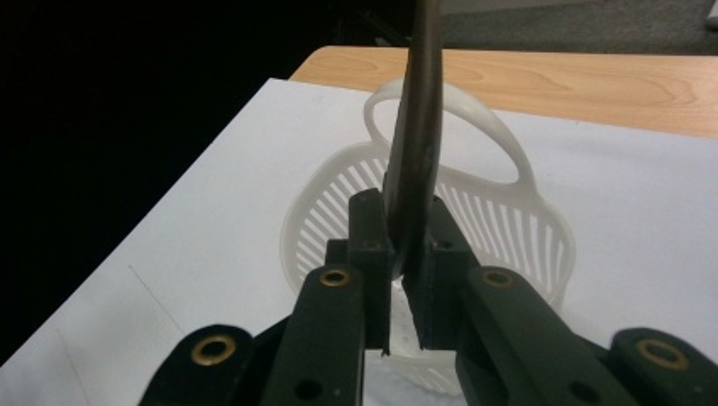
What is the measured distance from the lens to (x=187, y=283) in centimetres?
35.2

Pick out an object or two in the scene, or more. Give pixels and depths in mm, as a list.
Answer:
- basket (515, 224): 171 mm
- spatula (415, 144): 77 mm

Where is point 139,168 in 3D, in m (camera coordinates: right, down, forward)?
(-0.568, -0.089, 0.952)

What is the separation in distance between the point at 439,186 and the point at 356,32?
145.0cm

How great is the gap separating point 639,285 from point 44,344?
21.03 inches

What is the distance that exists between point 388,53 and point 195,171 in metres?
0.290

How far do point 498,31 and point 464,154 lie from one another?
54.32 inches

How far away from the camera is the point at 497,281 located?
73 mm

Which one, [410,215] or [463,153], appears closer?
[410,215]

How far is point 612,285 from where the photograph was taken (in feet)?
0.666

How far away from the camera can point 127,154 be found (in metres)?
0.925

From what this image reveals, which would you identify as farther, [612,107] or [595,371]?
[612,107]

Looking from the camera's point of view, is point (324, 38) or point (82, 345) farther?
point (324, 38)

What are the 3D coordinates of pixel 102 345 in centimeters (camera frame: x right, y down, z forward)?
(-24.7, 13.9, 35.2)

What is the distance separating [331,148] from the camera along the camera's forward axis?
380mm

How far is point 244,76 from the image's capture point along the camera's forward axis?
1.169 m

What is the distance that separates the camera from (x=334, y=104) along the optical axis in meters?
0.422

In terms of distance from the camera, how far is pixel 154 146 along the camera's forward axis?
0.975m
